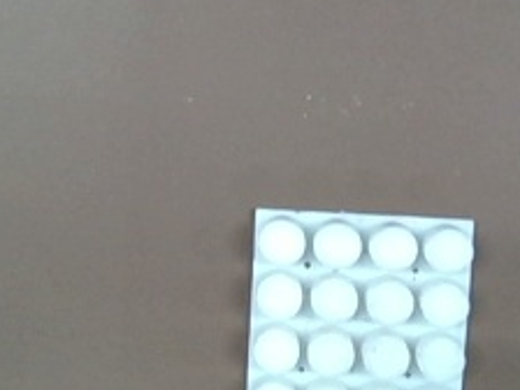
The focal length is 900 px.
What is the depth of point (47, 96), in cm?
52.2
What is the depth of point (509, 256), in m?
0.53
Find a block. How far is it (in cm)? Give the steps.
Position in the image: (360, 295)
Endpoints: (252, 318), (465, 329)
Span in pixels = √((465 - 252)² + (329 - 318)²) = 213 px
Actual span ≈ 12.4 cm
Depth = focal length · actual span / span in pixels = 900 · 12.4 / 213 = 52.4 cm
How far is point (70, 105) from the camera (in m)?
0.52
